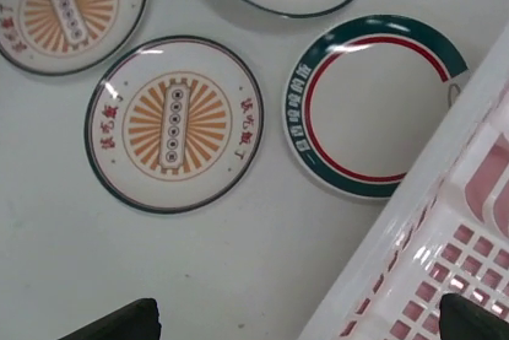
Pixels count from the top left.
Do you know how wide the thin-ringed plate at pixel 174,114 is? 18 centimetres
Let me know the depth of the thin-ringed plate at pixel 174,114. 47 centimetres
